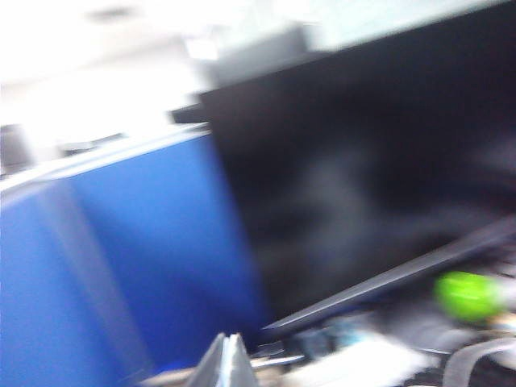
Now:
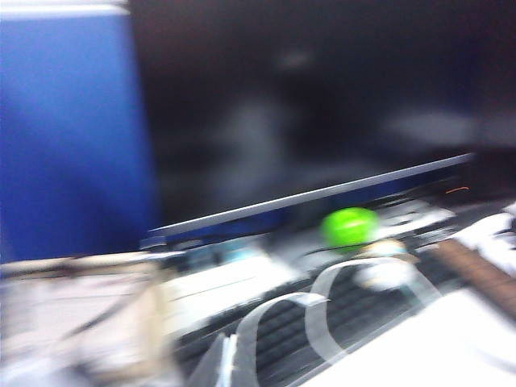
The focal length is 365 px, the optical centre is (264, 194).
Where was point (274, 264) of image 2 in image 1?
[394, 347]
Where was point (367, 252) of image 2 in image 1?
[500, 333]
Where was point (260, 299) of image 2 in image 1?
out of view
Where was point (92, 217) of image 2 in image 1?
[211, 314]
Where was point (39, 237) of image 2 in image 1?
[170, 339]
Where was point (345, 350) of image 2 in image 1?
out of view
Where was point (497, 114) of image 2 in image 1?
out of view
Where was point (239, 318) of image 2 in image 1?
out of view
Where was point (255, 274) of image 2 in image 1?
[375, 360]
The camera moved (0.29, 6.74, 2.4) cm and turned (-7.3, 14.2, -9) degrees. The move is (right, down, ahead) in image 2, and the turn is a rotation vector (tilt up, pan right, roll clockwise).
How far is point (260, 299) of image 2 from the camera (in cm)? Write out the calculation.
In image 1: out of view, so can't triangulate
Depth ≈ 52.3 cm
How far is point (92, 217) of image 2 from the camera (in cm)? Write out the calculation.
In image 1: (211, 314)
Lens distortion: small
With the camera's turn undone = (211, 314) rotated by (7.3, -14.2, 9) degrees = (101, 254)
Parallax in y = 254 − 217 = 37 px
Pixels from centre = 254 − 194 = 60 px
Depth = (focal length × move down − pixels from centre × move ahead) ÷ parallax = (365 × 6.74 − 60 × 2.4) ÷ 37 = (2460.1 − 144) ÷ 37 = 2316.1 ÷ 37 = 62.6 cm
